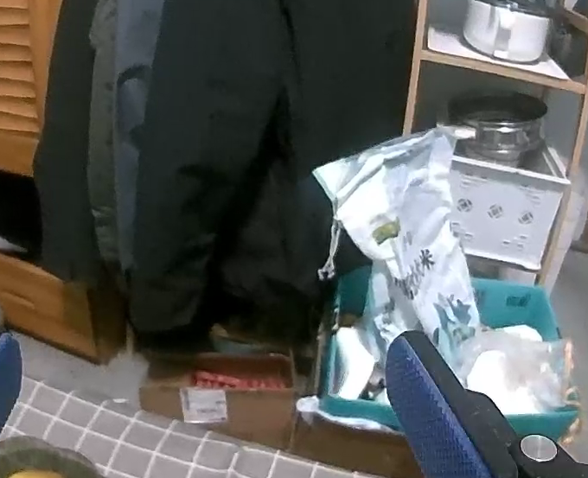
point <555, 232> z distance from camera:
81.2 centimeters
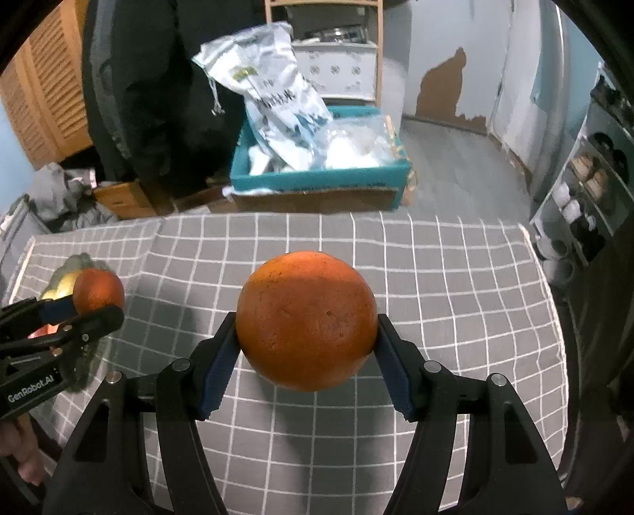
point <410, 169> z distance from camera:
41.7 centimeters
